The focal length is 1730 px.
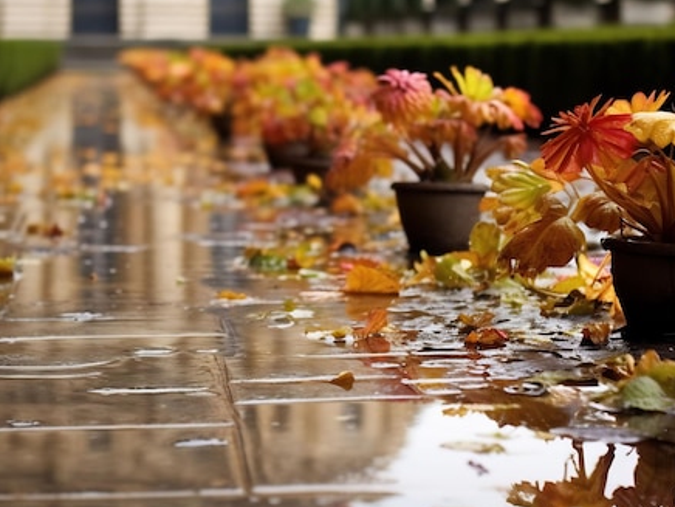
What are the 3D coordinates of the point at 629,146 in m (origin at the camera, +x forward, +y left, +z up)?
(5.32, -0.90, 0.33)

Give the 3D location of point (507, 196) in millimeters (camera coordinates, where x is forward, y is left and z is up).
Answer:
(5555, -544, 184)

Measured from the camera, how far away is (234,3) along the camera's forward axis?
63067 millimetres

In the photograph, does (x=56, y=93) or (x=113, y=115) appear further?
(x=56, y=93)

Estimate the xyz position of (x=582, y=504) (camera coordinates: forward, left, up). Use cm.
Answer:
(350, -50, -51)

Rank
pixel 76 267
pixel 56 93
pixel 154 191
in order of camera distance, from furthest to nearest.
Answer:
pixel 56 93
pixel 154 191
pixel 76 267

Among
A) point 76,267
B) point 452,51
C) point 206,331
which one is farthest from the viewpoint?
point 452,51

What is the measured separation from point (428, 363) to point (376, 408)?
65 centimetres

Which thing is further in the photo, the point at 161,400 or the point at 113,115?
the point at 113,115

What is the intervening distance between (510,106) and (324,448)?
396 cm

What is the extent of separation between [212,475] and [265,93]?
949 cm

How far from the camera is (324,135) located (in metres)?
11.2

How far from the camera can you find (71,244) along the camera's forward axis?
8.37 meters

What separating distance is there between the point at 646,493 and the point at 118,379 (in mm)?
1717

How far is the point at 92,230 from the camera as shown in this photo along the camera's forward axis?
356 inches

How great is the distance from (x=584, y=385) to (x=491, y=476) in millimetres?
992

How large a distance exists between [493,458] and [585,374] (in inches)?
38.6

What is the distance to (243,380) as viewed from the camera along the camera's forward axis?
4.76m

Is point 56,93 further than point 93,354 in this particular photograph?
Yes

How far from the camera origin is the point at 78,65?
60114mm

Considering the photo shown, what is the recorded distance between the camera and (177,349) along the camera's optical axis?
17.3ft

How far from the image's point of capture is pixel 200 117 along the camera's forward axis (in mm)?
20138

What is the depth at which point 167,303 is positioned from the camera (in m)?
6.33
